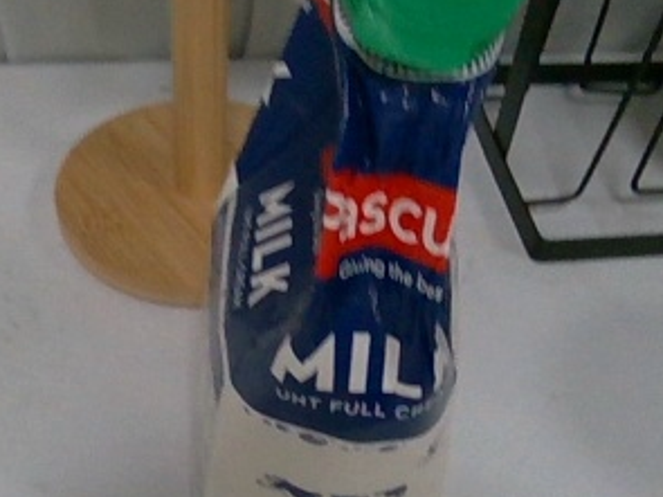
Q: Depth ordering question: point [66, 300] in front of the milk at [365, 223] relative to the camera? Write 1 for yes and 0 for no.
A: 0
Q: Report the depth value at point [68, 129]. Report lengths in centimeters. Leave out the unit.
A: 43.9
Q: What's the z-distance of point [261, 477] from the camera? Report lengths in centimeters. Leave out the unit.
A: 21.6
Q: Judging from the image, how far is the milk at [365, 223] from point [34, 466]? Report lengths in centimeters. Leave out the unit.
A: 19.4
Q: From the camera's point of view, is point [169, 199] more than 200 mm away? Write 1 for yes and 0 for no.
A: 1
